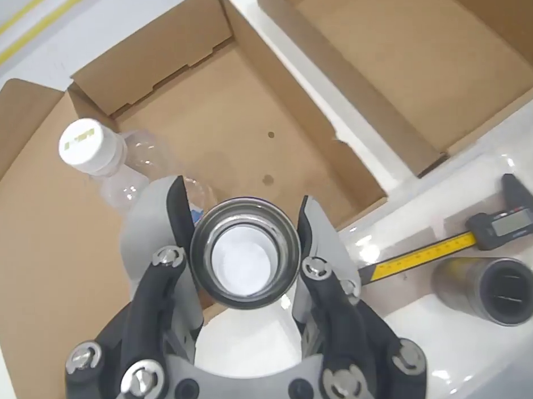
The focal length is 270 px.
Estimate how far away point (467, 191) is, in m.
0.275
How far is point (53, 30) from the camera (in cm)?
162.4
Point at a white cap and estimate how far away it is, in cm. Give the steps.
Pixel: (91, 147)
Edge pixels: (64, 131), (116, 164)
Apparent span = √((116 − 64)² + (164 − 131)²) = 62 px
Physical span ≈ 3.4 cm
Distance from the camera = focal length × physical span ÷ apparent span = 270 × 3.4 ÷ 62 = 14.8 cm
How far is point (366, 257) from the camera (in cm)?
27.9
